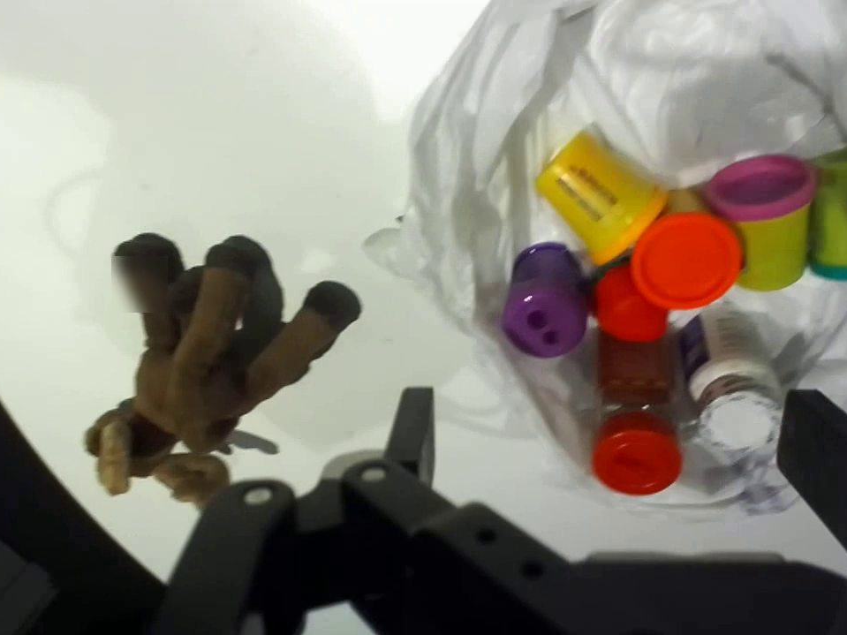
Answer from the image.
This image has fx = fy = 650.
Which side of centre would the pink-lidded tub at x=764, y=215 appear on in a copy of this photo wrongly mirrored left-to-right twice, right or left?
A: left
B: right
B
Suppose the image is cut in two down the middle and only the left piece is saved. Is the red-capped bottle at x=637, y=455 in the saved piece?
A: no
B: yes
A
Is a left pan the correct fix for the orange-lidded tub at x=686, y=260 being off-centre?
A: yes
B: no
B
